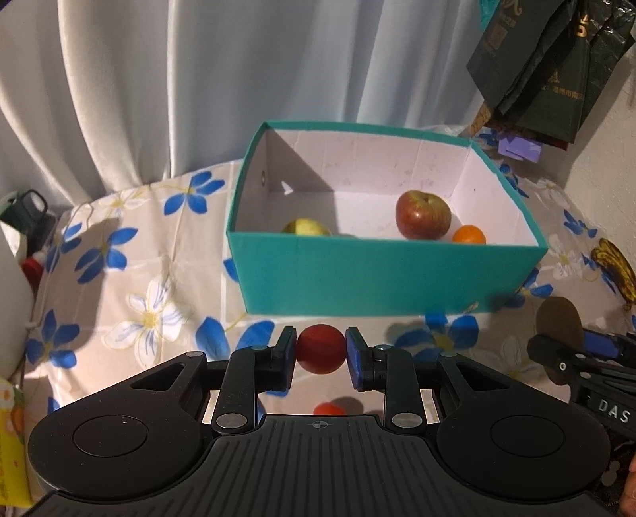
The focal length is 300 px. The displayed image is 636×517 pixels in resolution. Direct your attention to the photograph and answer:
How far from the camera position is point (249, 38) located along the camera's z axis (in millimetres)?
328

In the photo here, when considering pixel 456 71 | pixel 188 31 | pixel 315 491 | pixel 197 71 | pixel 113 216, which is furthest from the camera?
pixel 456 71

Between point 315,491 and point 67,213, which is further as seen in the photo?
point 67,213

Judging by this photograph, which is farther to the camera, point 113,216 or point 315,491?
point 113,216

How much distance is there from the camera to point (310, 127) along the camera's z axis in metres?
0.345

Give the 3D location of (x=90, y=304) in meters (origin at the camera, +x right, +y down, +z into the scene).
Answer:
(-0.272, 0.050, 0.275)

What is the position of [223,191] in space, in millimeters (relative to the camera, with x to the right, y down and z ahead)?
(-140, -104, 415)

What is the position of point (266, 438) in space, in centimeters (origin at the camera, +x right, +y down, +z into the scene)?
(-1.1, 3.8, 5.6)

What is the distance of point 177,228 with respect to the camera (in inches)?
14.15

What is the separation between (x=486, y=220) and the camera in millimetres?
337

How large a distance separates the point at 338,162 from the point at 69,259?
412mm

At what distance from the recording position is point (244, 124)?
0.441 meters

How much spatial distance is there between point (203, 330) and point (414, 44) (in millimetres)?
561

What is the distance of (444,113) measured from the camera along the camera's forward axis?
1.885ft

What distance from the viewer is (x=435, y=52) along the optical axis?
1.418 ft

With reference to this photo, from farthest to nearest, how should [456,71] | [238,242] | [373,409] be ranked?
[456,71]
[373,409]
[238,242]

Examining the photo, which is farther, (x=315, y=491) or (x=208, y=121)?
(x=208, y=121)

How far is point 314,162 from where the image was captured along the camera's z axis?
15.15 inches

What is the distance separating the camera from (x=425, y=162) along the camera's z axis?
1.260 feet

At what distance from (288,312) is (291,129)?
0.734 feet

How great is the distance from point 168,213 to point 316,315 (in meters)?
0.259

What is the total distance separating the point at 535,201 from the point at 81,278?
30.45 inches

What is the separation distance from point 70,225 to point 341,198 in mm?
445
